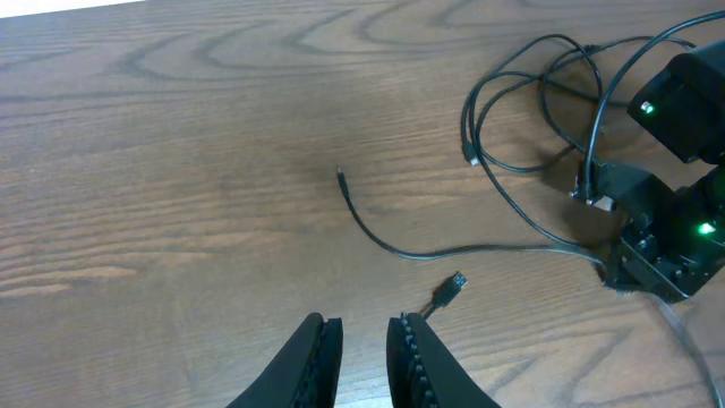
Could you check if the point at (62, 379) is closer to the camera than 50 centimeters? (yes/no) yes
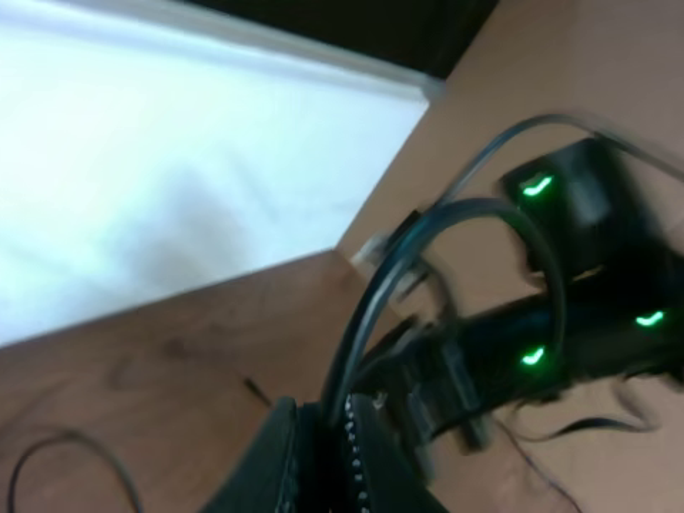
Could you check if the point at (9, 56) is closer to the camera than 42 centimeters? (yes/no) yes
